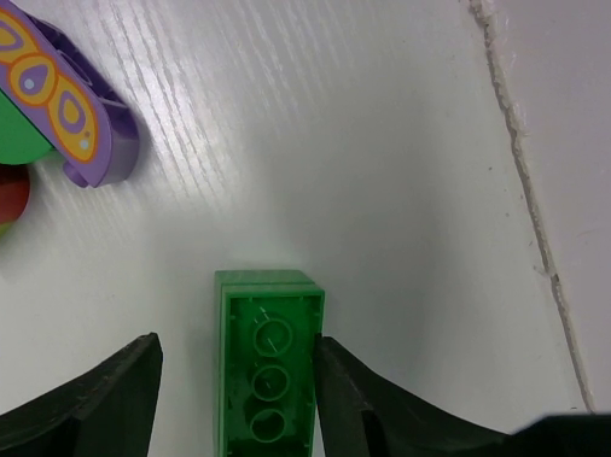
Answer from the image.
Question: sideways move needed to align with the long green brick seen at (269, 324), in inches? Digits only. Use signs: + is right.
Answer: 0.4

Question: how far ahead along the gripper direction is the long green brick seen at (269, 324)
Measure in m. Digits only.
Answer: 0.005

